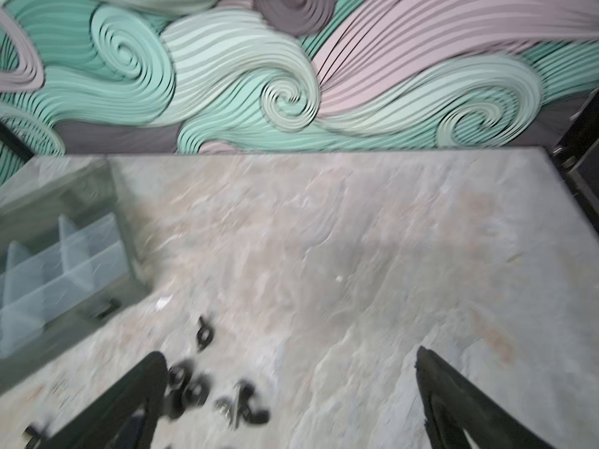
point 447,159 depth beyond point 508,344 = 182mm
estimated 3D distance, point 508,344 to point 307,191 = 316mm
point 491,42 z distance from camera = 384mm
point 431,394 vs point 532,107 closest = point 431,394
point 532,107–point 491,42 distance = 137mm
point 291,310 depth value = 321mm
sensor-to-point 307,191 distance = 446mm
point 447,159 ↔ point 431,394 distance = 458mm
